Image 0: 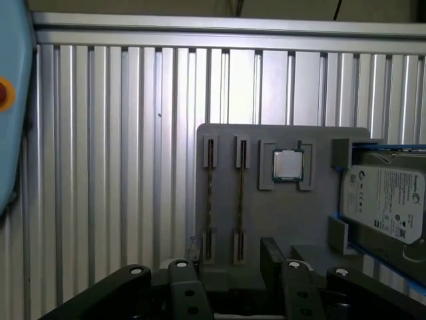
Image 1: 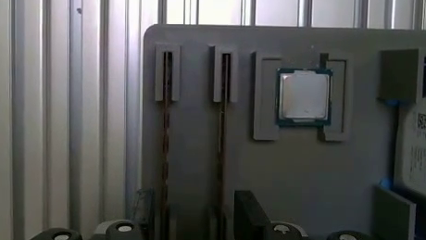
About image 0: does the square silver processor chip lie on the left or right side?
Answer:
right
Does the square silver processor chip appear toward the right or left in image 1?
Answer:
right
